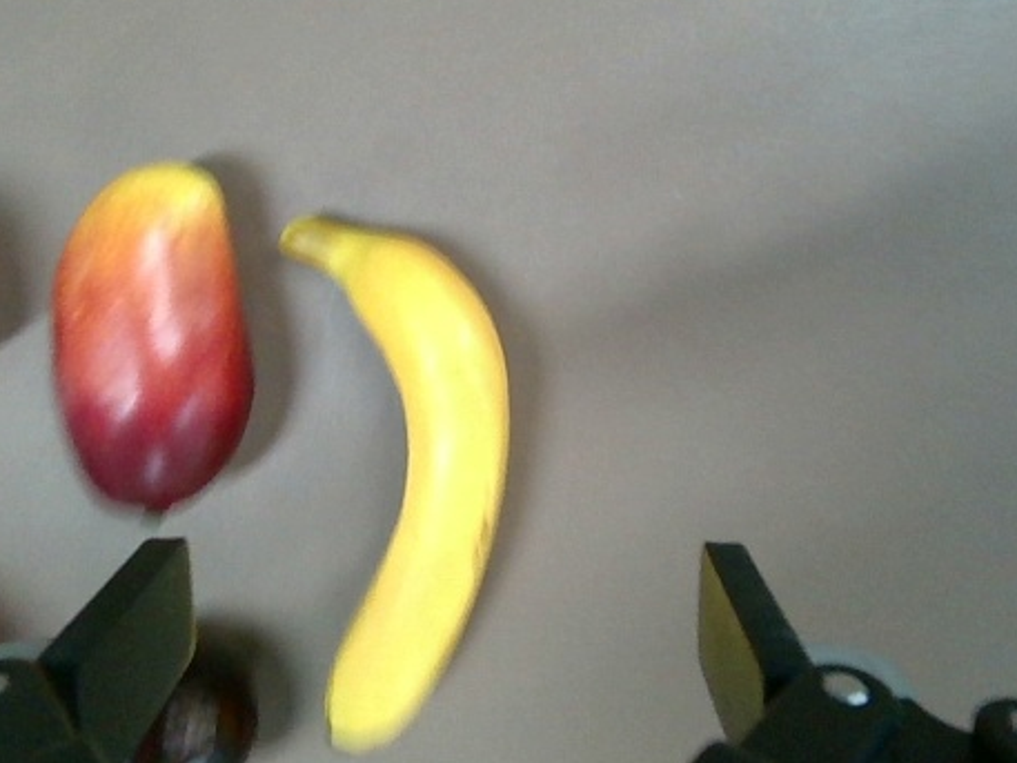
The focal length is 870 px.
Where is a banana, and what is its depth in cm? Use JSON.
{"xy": [437, 461], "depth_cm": 28.5}
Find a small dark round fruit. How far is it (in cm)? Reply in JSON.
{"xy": [192, 728], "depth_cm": 29.1}
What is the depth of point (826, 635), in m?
0.315
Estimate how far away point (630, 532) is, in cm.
31.9
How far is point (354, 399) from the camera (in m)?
0.326
